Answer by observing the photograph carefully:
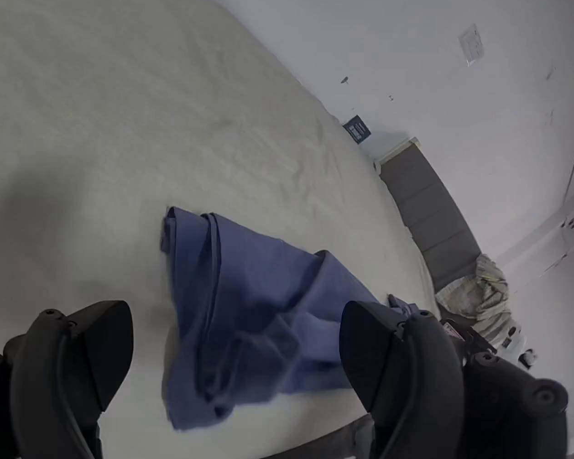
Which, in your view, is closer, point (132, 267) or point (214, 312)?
point (132, 267)

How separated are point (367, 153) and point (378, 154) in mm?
83

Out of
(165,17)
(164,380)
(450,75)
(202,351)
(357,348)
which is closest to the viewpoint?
(357,348)

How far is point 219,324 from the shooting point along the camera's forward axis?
0.160 metres

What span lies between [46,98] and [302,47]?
115.8cm

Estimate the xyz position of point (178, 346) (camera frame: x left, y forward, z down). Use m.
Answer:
(0.060, 0.138, 0.073)

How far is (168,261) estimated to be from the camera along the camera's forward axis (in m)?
0.155

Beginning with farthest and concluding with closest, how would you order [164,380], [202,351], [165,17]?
[165,17] → [202,351] → [164,380]

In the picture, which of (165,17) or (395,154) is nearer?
(165,17)

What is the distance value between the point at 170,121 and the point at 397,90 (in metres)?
1.392

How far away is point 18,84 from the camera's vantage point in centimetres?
8.5

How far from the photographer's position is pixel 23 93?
8.9cm

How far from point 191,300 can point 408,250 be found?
1.030 metres

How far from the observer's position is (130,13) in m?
0.213

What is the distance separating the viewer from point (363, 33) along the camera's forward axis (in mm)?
947

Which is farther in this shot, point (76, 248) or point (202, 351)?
point (202, 351)

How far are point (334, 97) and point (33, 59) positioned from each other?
131.9 cm

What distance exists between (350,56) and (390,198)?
72.3 cm

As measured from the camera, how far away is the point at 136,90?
182 mm

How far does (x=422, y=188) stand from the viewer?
1.271 meters

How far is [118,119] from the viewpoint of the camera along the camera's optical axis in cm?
15.6

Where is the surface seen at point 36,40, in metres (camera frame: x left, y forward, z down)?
(0.194, 0.097, -0.145)

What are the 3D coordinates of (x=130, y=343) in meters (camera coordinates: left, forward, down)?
(0.061, 0.088, 0.050)
